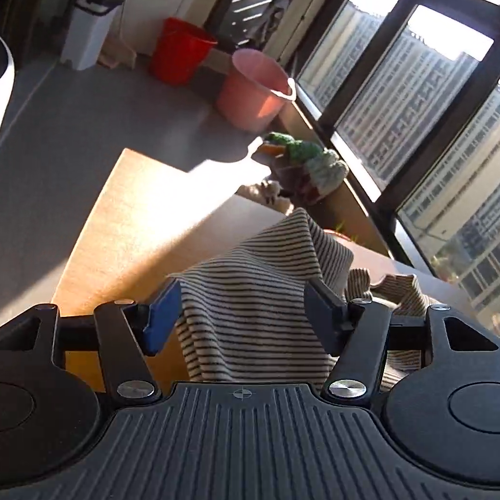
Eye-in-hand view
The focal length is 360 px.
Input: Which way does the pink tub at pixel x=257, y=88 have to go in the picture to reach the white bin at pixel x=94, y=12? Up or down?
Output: up
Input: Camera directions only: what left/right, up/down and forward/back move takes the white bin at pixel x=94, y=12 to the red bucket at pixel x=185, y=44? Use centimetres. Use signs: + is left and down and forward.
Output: [-37.9, 2.0, 43.0]
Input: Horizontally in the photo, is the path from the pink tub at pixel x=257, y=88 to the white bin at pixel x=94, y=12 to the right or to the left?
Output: left
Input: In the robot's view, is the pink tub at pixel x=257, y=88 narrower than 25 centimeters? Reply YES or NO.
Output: NO
